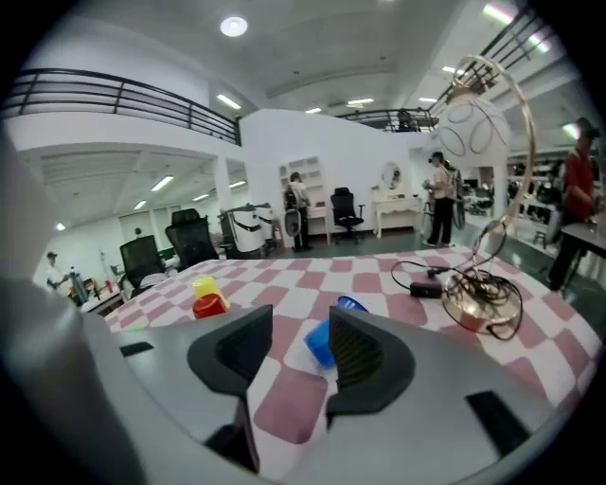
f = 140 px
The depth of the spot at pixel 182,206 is 501 centimeters.
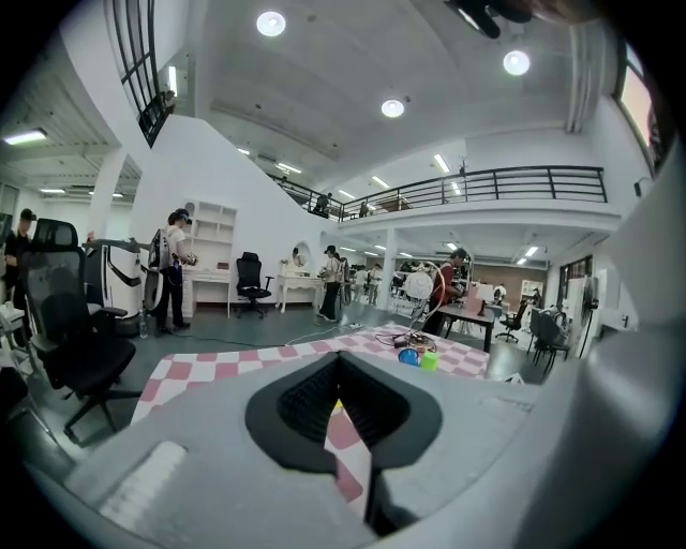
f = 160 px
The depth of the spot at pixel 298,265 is 365 centimeters.
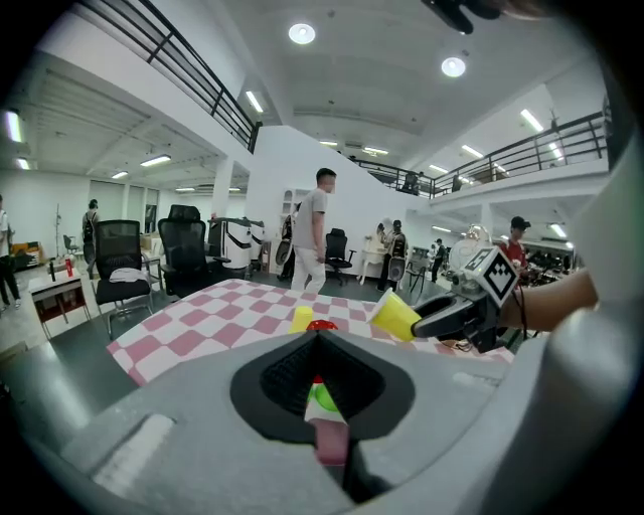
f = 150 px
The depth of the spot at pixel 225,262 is 142 centimeters.
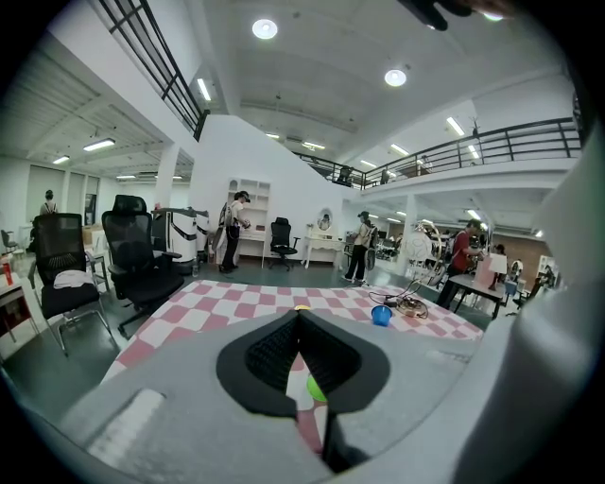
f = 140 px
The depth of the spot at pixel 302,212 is 357 centimeters.
